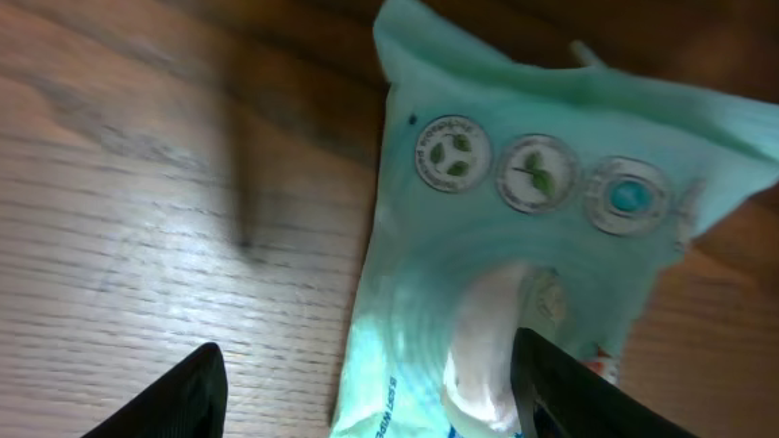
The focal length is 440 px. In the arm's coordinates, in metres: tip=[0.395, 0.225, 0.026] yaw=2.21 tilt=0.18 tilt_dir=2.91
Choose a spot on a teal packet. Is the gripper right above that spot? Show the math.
Teal packet: pixel (559, 171)
Spot straight below the gripper: (341, 304)
Gap right in the image ≈ 0.051 m
Gap up in the image ≈ 0.040 m
Image right, in the arm's axes = (cos(yaw), sin(yaw)) = (cos(2.21), sin(2.21)) = (-0.597, 0.803)
Image up, in the arm's axes = (-sin(yaw), cos(yaw)) = (-0.803, -0.597)
Move = gap right * image right + gap up * image up = 0.051 * (-0.597, 0.803) + 0.040 * (-0.803, -0.597) = (-0.063, 0.017) m
New position = tip + move = (0.395, 0.225) + (-0.063, 0.017) = (0.332, 0.242) m
Distance to move = sqrt((-0.063)^2 + 0.017^2) = 0.065 m
Lined up (within 0.02 m)? 0.065 >= 0.02, so no
